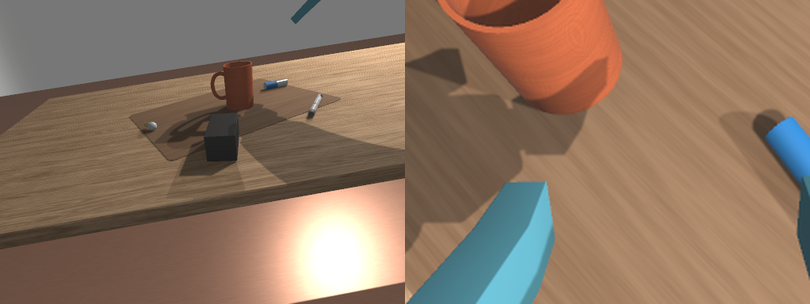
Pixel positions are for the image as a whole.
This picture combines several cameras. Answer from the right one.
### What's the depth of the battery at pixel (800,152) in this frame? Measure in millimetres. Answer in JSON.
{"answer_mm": 288}

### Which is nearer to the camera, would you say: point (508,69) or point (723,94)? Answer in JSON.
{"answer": "point (508,69)"}

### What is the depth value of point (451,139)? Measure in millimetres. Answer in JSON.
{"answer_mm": 353}

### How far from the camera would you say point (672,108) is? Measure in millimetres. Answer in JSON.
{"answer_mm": 331}

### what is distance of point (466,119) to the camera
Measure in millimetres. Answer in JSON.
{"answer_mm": 355}

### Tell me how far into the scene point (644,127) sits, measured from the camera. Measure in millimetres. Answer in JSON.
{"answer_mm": 331}

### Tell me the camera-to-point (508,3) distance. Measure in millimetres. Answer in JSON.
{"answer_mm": 322}

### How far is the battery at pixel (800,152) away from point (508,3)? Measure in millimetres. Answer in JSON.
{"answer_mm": 191}

